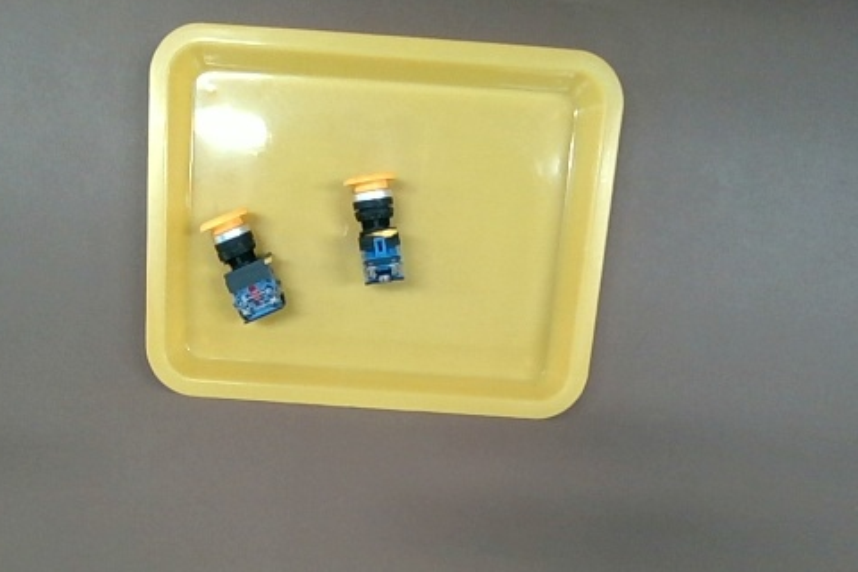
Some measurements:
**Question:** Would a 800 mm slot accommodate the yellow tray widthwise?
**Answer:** yes

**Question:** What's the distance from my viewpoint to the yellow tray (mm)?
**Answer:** Roughly 513 mm from the viewpoint.

